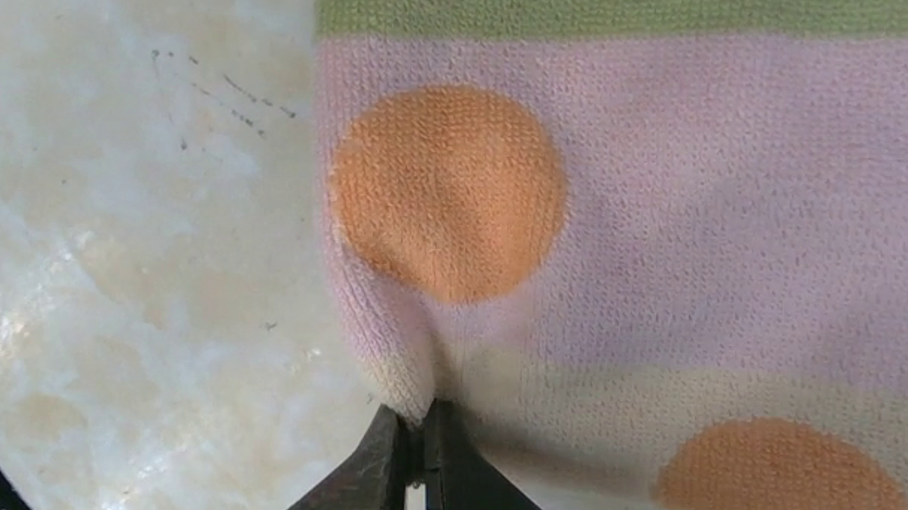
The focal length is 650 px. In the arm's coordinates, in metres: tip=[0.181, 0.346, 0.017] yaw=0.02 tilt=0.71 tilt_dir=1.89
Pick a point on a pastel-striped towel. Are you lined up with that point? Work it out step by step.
Pastel-striped towel: at (698, 175)
Spot straight below the gripper: (424, 413)
Gap right in the image ≈ 0.054 m
Gap up in the image ≈ 0.053 m
Image right, in the arm's axes = (cos(yaw), sin(yaw)) = (cos(0.02), sin(0.02)) = (1.000, 0.020)
Image up, in the arm's axes = (-sin(yaw), cos(yaw)) = (-0.020, 1.000)
Move = gap right × image right + gap up × image up = 0.054 × (1.000, 0.020) + 0.053 × (-0.020, 1.000) = (0.053, 0.054) m
Goal = tip + move = (0.181, 0.346) + (0.053, 0.054) = (0.234, 0.400) m
Distance to move = √(0.053² + 0.054²) = 0.076 m
Lined up (within 0.02 m)? 0.076 ≥ 0.02, so no
